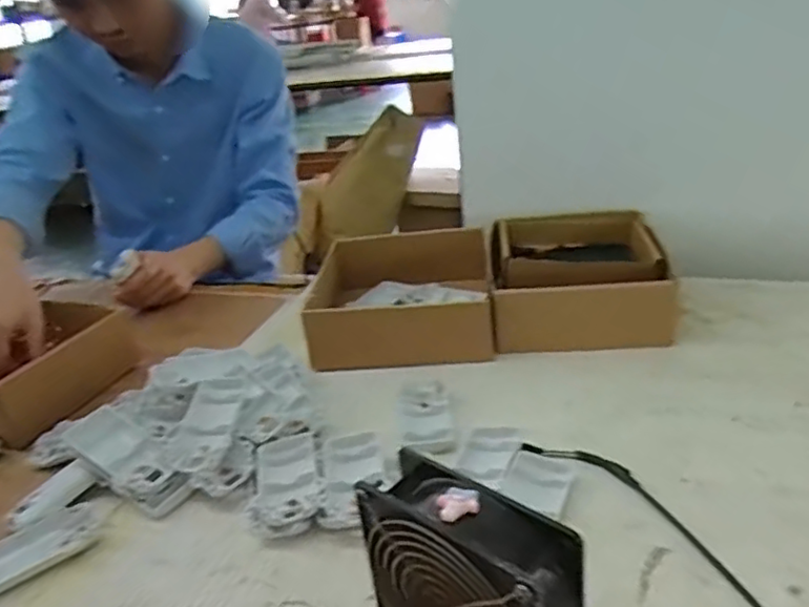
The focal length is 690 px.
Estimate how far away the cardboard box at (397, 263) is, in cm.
75.7
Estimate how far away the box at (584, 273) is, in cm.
76.1
